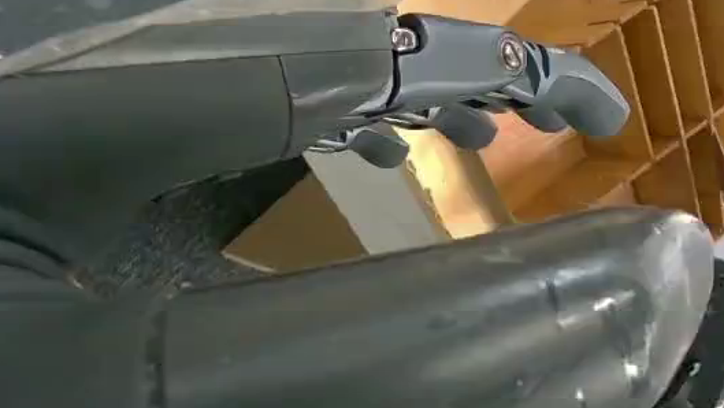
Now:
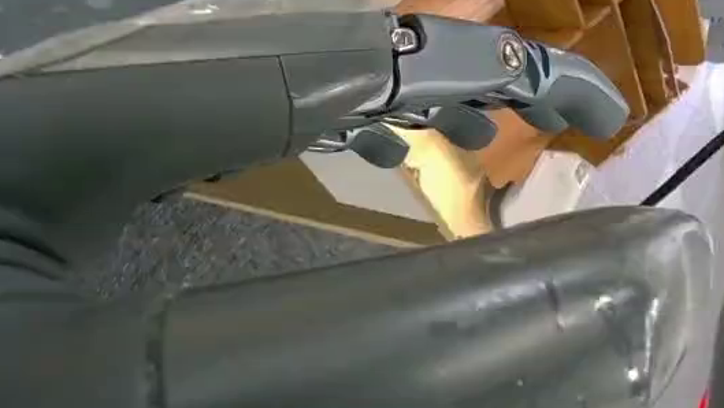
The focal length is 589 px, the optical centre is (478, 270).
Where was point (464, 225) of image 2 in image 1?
hidden
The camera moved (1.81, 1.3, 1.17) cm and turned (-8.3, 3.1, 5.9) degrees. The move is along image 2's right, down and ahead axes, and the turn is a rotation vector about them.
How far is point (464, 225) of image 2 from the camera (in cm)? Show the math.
In image 1: hidden, so can't triangulate
Depth by eye ≈ 44.3 cm
